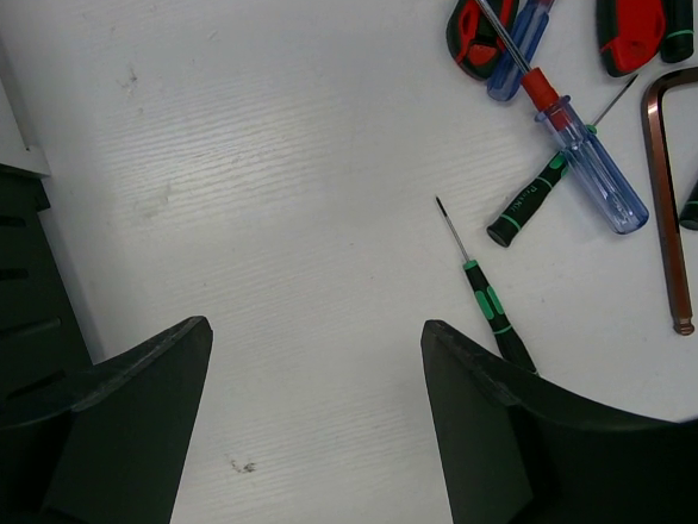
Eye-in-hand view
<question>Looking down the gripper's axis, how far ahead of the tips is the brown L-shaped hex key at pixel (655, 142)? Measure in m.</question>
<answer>0.181 meters</answer>
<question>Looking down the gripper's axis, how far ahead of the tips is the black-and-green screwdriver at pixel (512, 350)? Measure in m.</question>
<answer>0.074 meters</answer>
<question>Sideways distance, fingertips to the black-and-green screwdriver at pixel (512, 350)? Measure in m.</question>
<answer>0.124 meters to the right</answer>
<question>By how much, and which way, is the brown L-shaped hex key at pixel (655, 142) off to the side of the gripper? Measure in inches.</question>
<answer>8.6 inches to the right</answer>
